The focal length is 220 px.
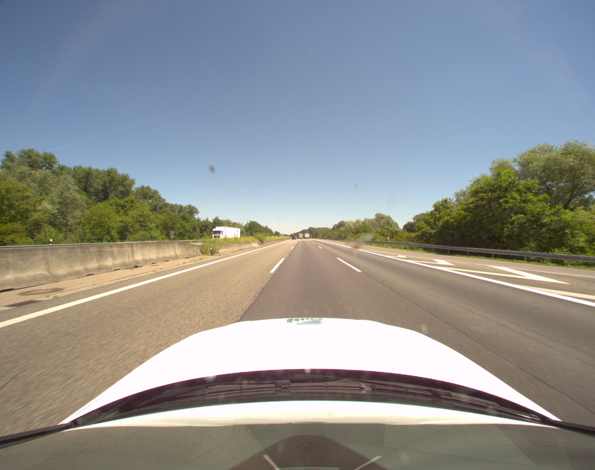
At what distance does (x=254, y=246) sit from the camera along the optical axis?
31292 mm

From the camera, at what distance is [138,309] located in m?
4.74

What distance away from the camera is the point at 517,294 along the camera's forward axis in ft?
18.2

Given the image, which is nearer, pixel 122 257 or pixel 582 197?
pixel 122 257

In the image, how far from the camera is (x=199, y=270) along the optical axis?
10062mm

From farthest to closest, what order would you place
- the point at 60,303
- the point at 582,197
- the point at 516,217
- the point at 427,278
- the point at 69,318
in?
the point at 582,197 > the point at 516,217 > the point at 427,278 > the point at 60,303 > the point at 69,318

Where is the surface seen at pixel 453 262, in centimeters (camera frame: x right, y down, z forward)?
(842, 157, 1234)

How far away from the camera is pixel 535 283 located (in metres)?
6.68

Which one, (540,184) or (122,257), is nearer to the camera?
(122,257)

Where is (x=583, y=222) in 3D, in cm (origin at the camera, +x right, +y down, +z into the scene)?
(1980, -77, 1562)

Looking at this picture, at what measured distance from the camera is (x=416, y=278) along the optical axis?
25.3ft

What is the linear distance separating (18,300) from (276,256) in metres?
12.1

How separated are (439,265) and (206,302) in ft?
34.4

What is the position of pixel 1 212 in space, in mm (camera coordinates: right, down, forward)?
(-34400, -2364, 25513)

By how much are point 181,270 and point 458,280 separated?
35.6 feet

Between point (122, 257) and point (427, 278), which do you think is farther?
point (122, 257)

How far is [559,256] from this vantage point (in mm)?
13328

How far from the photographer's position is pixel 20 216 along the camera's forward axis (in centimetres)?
2665

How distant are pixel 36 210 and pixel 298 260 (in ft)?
123

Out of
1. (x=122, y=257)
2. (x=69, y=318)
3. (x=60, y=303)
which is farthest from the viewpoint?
(x=122, y=257)

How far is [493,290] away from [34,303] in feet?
37.4

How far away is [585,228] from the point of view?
1506cm

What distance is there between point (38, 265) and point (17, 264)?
1.70 feet
